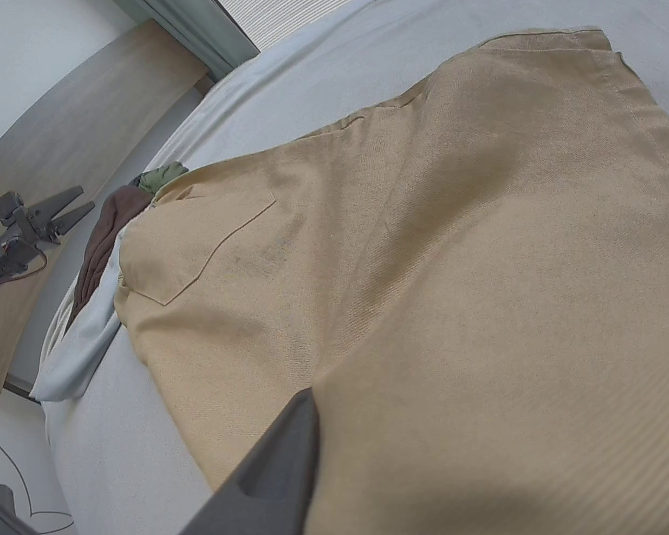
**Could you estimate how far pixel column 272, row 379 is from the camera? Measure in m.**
The depth of pixel column 272, row 379 is 0.136 m.

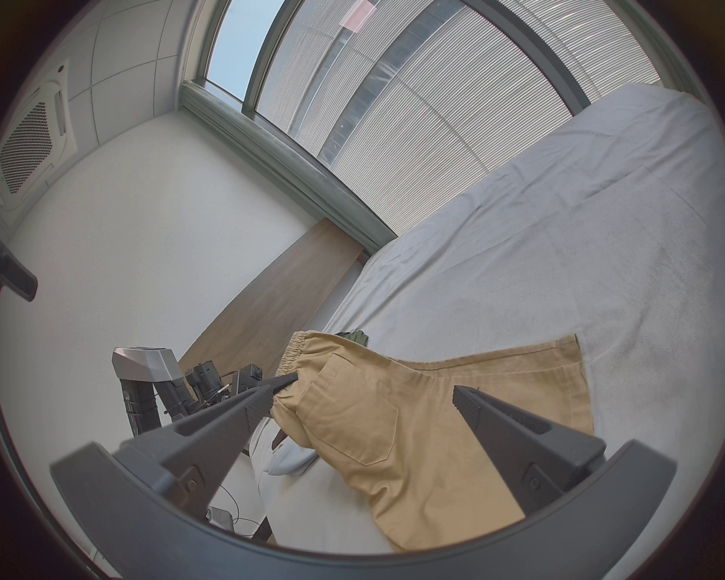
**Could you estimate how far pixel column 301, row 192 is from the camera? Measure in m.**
The depth of pixel column 301, row 192 is 1.322 m.

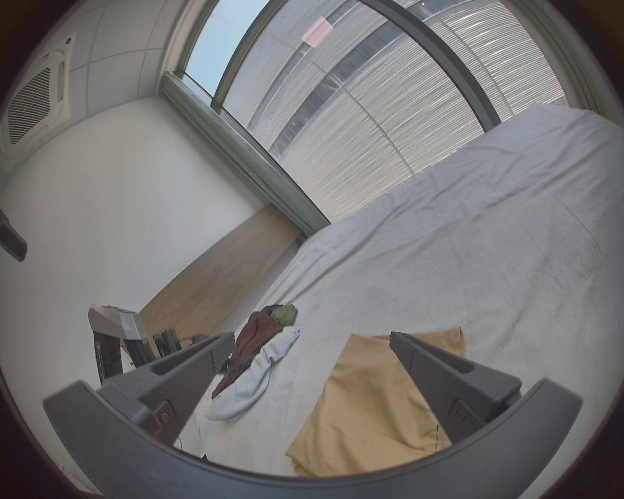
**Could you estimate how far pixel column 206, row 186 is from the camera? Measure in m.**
The depth of pixel column 206, row 186 is 1.214 m.

